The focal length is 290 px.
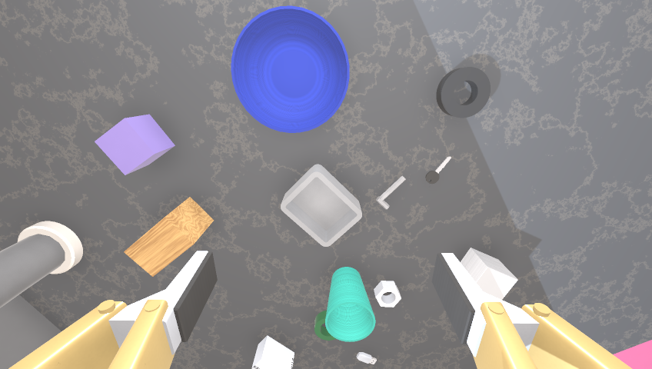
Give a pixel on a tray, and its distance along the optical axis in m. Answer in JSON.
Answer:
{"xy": [321, 206], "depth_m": 0.459}

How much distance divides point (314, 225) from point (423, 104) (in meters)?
0.239

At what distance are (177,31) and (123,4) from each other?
0.072 meters

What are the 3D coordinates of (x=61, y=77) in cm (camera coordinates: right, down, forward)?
(-36.7, -14.9, 40.3)

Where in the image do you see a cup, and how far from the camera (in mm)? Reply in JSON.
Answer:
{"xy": [348, 315], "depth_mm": 463}

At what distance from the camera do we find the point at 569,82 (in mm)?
399

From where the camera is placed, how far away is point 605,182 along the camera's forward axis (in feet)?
1.461

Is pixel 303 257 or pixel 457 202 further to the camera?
pixel 303 257

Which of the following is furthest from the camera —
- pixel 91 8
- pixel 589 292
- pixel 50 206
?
pixel 589 292

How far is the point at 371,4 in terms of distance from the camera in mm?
371

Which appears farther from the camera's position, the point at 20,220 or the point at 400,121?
the point at 20,220

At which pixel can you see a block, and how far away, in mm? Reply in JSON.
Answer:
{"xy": [170, 237], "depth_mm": 397}

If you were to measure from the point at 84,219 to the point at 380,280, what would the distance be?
0.501 m

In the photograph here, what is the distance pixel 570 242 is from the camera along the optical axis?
18.88 inches

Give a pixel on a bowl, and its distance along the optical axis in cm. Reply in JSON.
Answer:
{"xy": [290, 69], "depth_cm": 39.3}

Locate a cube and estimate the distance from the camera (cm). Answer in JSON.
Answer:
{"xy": [134, 143], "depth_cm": 37.7}

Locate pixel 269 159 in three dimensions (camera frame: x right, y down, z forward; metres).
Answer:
(-0.085, -0.038, 0.438)

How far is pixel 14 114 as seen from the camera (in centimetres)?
42.0

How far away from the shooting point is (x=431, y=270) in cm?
49.9

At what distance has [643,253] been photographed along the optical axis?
48.5 cm

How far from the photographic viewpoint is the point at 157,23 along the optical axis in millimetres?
380

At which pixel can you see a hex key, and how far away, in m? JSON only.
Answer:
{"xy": [389, 192], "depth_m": 0.446}

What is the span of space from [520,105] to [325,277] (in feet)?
1.310
